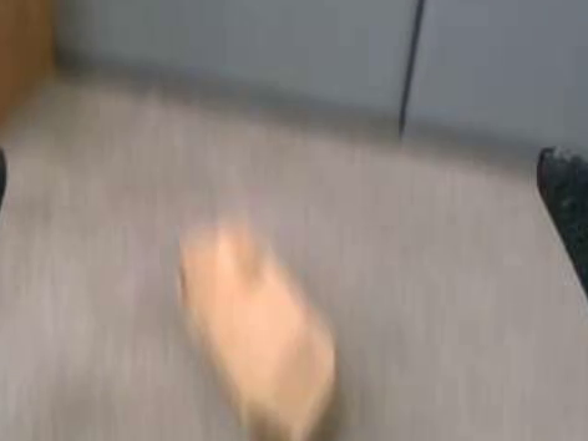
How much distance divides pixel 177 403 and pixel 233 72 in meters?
0.530

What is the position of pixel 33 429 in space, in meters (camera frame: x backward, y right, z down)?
(-0.440, -0.196, 0.117)

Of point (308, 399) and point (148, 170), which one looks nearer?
point (308, 399)

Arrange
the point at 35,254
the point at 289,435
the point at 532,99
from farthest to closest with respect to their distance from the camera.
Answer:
1. the point at 532,99
2. the point at 35,254
3. the point at 289,435

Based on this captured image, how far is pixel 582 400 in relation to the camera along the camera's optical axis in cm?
57.4

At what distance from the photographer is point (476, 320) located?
24.77 inches

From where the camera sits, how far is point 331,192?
0.767 m

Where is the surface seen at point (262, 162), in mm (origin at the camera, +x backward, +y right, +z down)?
(-800, -45, -59)

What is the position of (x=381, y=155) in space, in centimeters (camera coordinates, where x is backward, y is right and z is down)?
(-86.9, 12.0, -7.1)

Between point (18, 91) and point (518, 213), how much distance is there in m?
0.696

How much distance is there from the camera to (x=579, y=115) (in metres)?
0.901

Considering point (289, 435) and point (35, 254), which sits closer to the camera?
point (289, 435)

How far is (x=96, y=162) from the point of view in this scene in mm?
734

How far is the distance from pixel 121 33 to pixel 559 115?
0.662m

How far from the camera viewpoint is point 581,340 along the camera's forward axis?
0.637 m

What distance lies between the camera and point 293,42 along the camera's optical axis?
35.54 inches

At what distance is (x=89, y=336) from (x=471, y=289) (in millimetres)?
394

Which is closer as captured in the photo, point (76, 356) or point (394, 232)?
point (76, 356)

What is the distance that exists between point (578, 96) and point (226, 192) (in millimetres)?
517

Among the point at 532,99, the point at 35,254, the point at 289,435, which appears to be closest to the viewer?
the point at 289,435

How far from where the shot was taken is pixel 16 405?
45.1 centimetres

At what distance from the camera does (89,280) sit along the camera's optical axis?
1.871 feet

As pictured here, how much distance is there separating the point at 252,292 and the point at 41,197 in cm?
30.3
